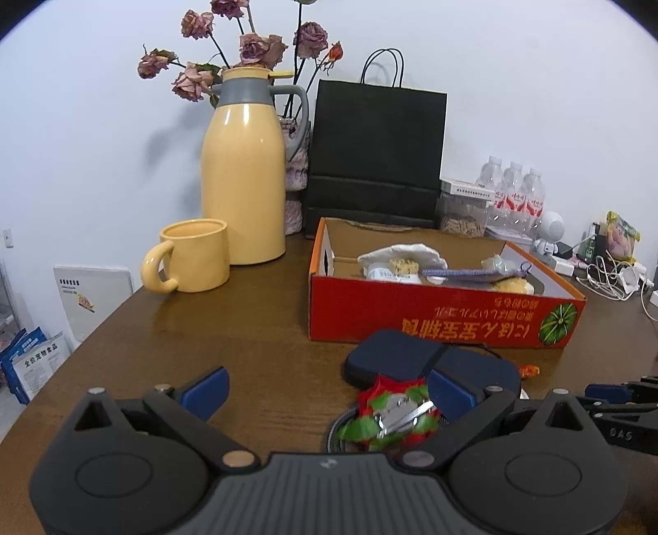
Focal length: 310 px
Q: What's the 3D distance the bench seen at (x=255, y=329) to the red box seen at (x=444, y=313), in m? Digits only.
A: 0.196
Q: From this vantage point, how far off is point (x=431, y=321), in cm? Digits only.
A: 28.9
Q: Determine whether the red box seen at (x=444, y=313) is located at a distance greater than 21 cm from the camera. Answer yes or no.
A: yes
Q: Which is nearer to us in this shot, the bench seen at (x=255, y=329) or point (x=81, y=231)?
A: bench seen at (x=255, y=329)
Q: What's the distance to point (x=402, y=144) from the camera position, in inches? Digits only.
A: 20.8
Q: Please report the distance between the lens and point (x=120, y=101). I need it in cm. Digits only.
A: 56.8
